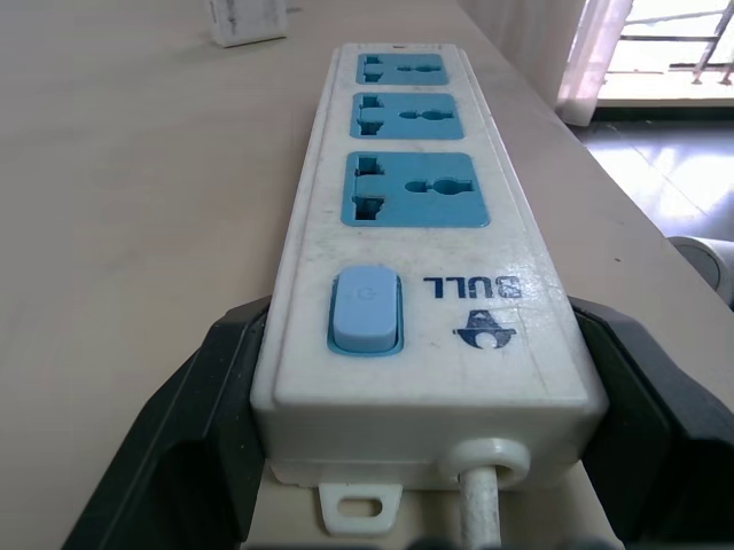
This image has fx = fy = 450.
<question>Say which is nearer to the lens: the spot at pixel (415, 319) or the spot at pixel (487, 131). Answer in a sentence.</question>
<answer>The spot at pixel (415, 319) is the nearer one.</answer>
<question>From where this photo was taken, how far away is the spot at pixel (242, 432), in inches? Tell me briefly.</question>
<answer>2.7 inches or so.</answer>
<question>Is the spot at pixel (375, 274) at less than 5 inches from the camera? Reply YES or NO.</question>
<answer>YES</answer>
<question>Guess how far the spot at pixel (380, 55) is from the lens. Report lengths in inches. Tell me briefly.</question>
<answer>Approximately 7.2 inches.</answer>
